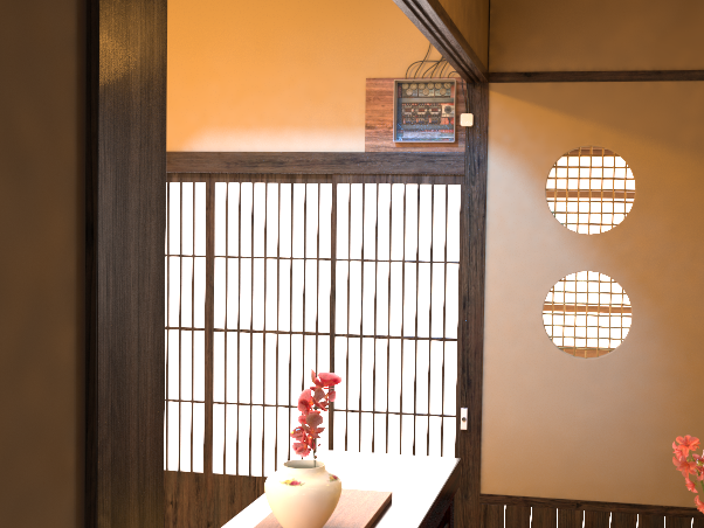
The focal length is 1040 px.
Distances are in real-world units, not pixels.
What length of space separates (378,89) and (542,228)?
1053mm

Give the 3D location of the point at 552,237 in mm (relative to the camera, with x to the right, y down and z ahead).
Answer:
(961, -126, 4929)

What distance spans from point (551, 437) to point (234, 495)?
167 cm

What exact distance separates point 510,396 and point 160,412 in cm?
385

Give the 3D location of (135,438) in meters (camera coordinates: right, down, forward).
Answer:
(-0.26, 0.21, 1.25)

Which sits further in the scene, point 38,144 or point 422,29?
point 422,29

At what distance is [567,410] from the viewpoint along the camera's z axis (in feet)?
16.2

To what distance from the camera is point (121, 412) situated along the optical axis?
121 cm

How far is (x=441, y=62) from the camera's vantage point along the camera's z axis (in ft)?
16.5

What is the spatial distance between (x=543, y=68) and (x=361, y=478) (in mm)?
2518

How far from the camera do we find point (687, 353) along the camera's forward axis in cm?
480

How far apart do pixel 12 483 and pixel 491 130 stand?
4.18m

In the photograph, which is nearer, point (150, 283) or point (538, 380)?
point (150, 283)

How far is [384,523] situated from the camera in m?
2.68

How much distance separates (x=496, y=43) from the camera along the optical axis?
4962 millimetres

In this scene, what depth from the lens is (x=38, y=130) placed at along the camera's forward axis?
1.05m

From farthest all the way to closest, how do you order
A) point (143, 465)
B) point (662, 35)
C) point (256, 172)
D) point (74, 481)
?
1. point (256, 172)
2. point (662, 35)
3. point (143, 465)
4. point (74, 481)

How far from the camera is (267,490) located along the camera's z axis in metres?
2.50

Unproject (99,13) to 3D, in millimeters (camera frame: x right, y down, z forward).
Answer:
(-273, -272, 1141)

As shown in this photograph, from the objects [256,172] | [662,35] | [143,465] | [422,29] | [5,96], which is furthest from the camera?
[256,172]

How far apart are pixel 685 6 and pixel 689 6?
16mm

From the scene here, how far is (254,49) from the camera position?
206 inches
